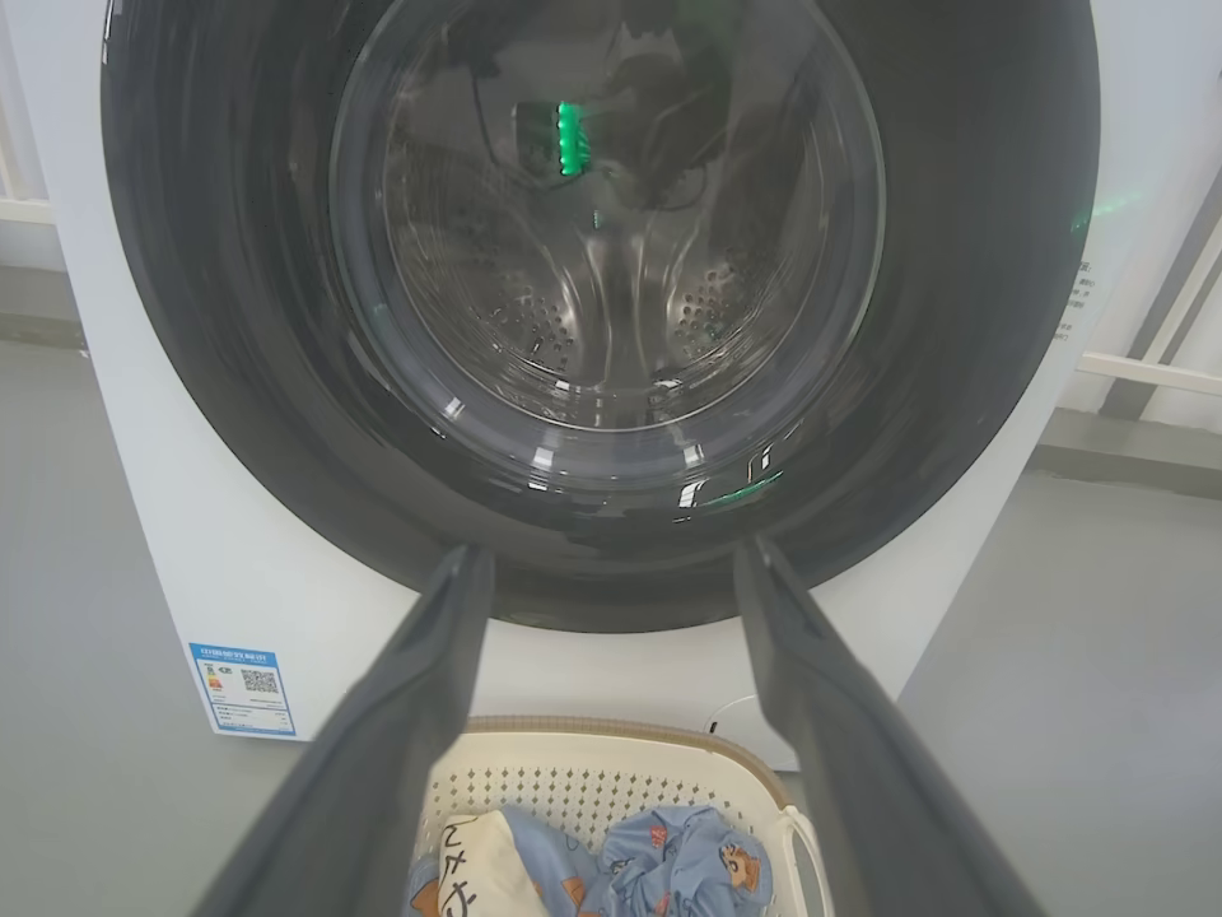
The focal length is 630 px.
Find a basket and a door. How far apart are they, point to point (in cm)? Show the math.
Basket: pixel (581, 764), depth ≈ 48.4 cm
Door: pixel (199, 317), depth ≈ 31.9 cm
Offset across the image ≈ 35.5 cm
Depth offset = 48.4 − 31.9 = 16.5 cm
Total distance = √(offset across the image² + depth offset²) = √(35.5² + 16.5²) = 39.1 cm
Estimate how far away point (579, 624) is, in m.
0.433
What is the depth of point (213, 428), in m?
0.381
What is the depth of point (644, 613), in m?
0.429
